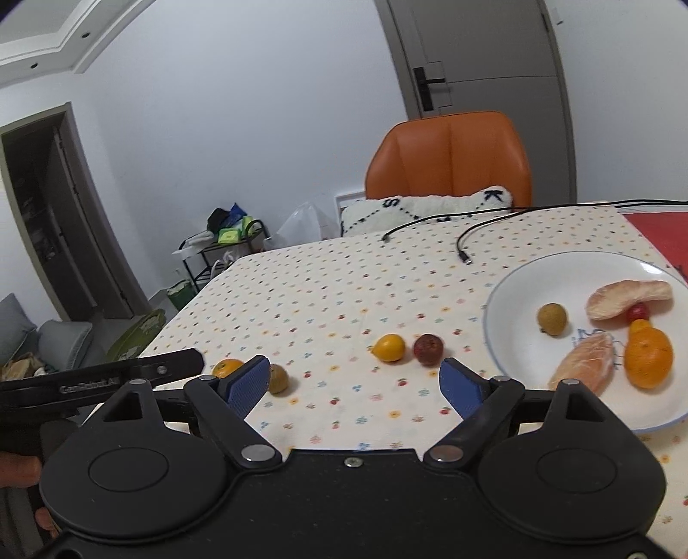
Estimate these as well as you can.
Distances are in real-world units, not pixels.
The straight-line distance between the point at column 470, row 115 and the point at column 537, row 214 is 0.477 m.
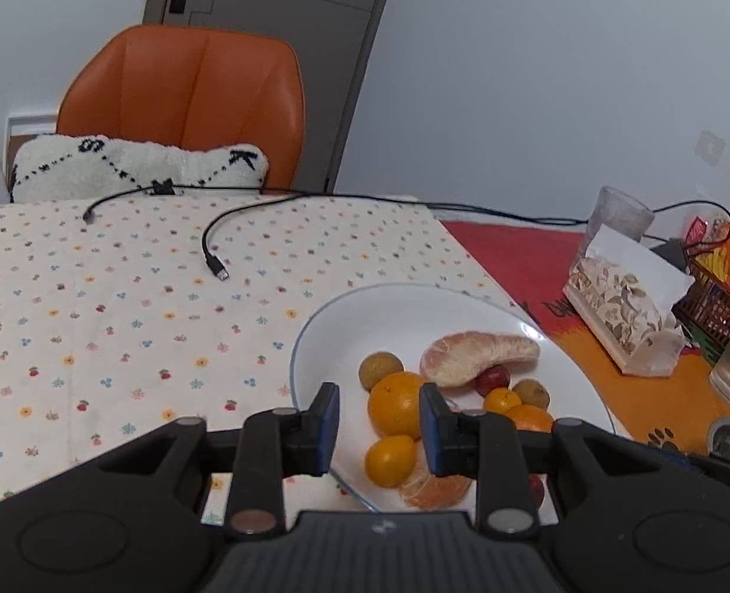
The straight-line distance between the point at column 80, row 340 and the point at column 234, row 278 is 0.136 m.
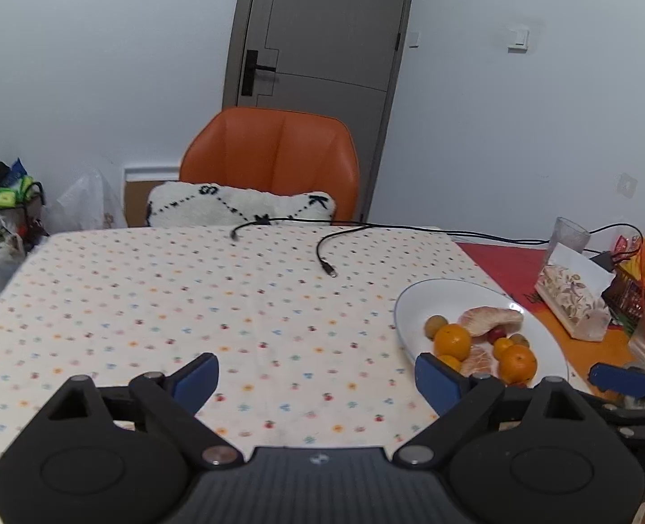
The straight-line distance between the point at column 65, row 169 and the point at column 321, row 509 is 1.928 m.
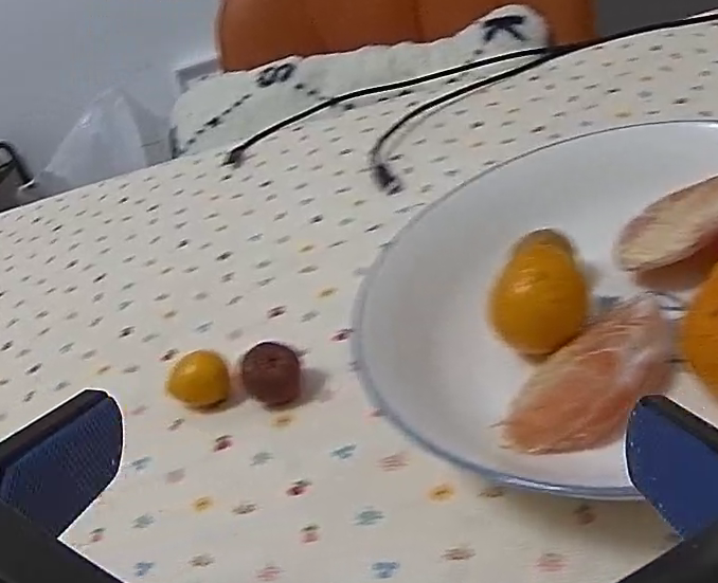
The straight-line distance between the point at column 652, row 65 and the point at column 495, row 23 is 0.334 m.
